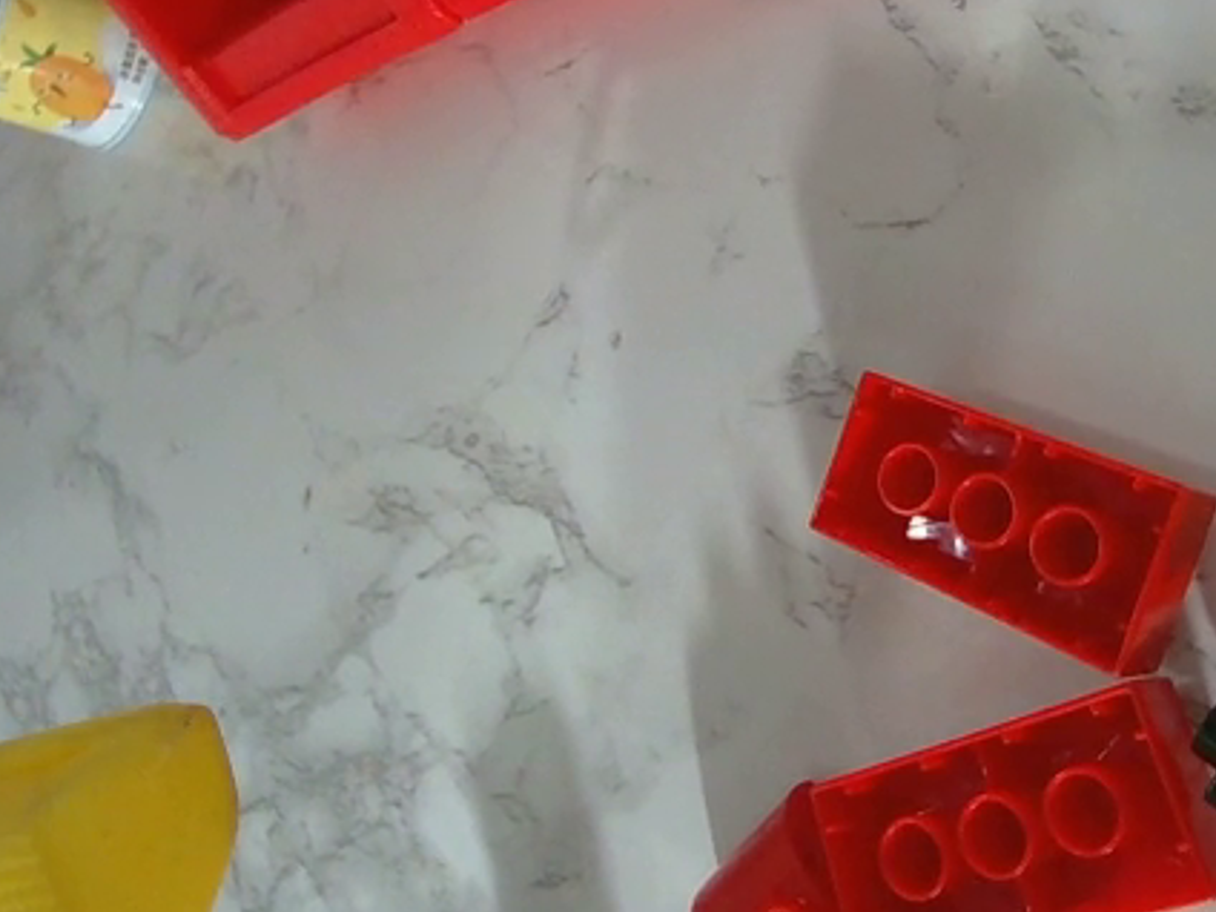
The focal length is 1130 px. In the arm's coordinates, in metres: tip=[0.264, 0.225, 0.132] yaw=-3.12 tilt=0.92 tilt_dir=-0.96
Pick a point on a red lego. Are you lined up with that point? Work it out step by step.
Red lego: at (1056, 540)
Going straight down, the gripper lands at: (1176, 731)
Error right in the image ≈ -0.018 m
Error up in the image ≈ 0.029 m
Image right, in the arm's axes = (cos(yaw), sin(yaw)) = (cos(-3.12), sin(-3.12)) = (-1.000, -0.022)
Image up, in the arm's axes = (-sin(yaw), cos(yaw)) = (0.022, -1.000)
Move = error right · image right + error up · image up = -0.018 · (-1.000, -0.022) + 0.029 · (0.022, -1.000) = (0.019, -0.029) m
Goal = tip + move = (0.264, 0.225) + (0.019, -0.029) = (0.283, 0.196) m
Length of the move = √(0.019² + (-0.029)²) = 0.035 m
Lined up (within 0.02 m)? 0.035 ≥ 0.02, so no
